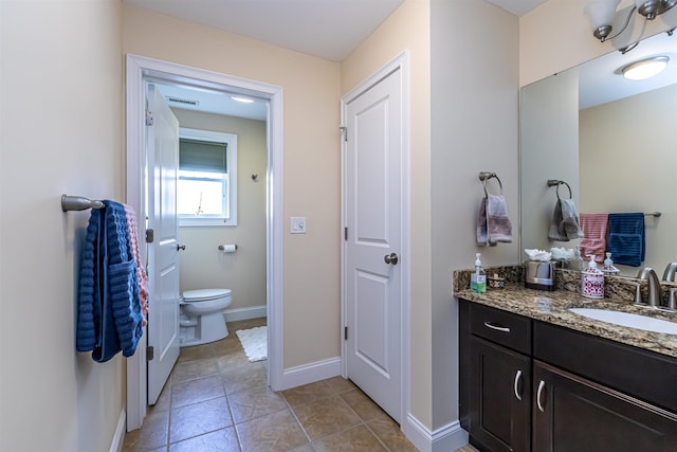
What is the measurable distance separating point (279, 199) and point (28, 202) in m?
1.46

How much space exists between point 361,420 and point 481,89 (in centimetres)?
199

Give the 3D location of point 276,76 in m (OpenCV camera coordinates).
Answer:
(-0.42, -1.02, 2.12)

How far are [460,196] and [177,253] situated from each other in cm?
216

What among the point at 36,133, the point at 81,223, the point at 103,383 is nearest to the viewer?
the point at 36,133

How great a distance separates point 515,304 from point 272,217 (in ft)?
4.92

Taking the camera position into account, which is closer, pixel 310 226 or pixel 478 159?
pixel 478 159

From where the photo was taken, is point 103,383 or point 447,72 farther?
point 447,72

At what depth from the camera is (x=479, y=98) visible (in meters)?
1.68

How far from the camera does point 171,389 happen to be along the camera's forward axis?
212cm

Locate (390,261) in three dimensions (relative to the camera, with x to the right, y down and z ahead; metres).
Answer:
(0.30, 0.21, 1.76)

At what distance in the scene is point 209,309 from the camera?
9.84 ft

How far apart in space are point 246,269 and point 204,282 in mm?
479

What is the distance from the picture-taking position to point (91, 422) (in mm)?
1107

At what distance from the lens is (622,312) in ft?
4.17

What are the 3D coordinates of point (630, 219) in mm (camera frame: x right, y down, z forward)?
(1380, -30, 1454)

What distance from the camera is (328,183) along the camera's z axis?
2279 mm

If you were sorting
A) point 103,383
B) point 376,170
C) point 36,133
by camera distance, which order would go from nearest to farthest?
point 36,133
point 103,383
point 376,170

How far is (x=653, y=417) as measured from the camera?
0.93 m

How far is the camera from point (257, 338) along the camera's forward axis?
10.0 ft

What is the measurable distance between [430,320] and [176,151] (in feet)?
7.52

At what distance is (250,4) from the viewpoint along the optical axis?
1713 mm

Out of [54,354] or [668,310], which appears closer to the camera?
[54,354]
